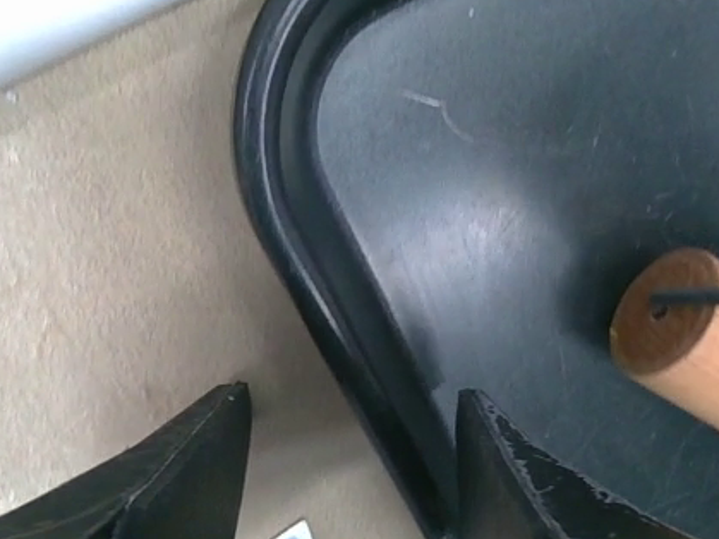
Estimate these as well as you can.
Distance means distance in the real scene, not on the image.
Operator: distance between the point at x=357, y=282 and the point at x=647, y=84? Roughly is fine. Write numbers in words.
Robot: seven centimetres
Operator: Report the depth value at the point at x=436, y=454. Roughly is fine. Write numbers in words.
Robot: sixteen centimetres
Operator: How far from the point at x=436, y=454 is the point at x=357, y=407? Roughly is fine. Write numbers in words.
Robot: two centimetres
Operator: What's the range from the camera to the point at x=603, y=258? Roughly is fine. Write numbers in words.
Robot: sixteen centimetres
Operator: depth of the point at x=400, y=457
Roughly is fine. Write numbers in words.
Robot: fifteen centimetres
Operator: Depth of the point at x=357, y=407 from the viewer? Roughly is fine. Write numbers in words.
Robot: fifteen centimetres
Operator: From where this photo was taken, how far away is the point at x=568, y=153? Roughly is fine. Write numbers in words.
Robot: fifteen centimetres
